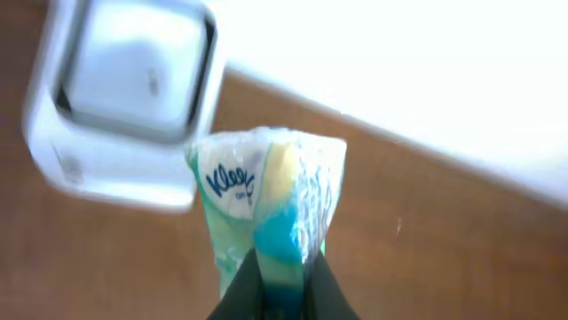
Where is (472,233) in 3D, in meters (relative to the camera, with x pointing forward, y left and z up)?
(0.310, -0.208, -0.081)

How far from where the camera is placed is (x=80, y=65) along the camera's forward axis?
155 millimetres

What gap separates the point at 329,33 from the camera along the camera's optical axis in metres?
0.220

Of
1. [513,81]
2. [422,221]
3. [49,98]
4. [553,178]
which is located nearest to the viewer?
[49,98]

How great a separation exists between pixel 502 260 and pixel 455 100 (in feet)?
0.631

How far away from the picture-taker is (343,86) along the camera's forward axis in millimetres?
271

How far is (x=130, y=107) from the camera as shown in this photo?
160 mm

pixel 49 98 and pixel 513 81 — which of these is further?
pixel 513 81

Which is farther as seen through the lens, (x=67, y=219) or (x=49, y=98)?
(x=67, y=219)

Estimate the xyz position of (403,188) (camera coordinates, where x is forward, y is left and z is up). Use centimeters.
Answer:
(29.7, -12.6, -3.1)

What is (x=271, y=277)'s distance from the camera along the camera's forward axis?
69 mm

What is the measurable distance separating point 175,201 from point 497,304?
1.076 ft

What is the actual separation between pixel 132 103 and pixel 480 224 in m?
0.360

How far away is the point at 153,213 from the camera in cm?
21.0

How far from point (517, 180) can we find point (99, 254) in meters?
0.457

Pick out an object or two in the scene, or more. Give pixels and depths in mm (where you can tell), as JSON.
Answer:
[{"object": "Kleenex pack", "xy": [265, 204]}, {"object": "white scanner", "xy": [124, 98], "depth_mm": 160}]

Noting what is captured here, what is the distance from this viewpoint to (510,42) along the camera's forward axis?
0.199m

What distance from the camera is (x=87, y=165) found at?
0.547ft
